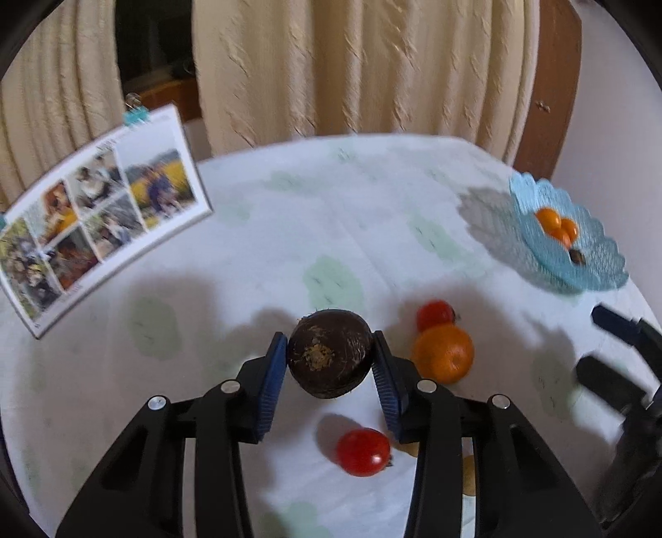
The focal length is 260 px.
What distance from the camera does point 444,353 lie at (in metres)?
0.128

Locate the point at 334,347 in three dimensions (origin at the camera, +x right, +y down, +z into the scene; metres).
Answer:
(0.003, 0.031, 0.105)

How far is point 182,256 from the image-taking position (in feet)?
0.743

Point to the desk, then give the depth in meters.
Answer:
[331, 232], 0.249 meters

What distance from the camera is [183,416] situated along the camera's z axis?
0.064m

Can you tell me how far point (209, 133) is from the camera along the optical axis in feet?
1.433

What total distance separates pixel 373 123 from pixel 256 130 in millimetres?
331

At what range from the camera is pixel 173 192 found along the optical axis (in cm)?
23.6

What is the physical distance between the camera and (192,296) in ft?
0.634

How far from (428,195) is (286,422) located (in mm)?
302

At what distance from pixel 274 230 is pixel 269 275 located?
0.198ft

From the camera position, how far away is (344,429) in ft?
0.425

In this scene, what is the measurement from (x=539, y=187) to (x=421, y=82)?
0.585m

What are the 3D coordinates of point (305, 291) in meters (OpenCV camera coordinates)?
(-0.018, 0.014, 0.200)

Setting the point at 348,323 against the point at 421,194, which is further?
the point at 421,194

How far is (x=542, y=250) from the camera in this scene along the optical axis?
0.198 m

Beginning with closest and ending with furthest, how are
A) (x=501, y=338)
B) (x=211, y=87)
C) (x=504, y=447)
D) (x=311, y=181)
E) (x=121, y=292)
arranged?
(x=504, y=447) → (x=501, y=338) → (x=121, y=292) → (x=311, y=181) → (x=211, y=87)

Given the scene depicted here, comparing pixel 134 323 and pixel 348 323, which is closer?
pixel 348 323
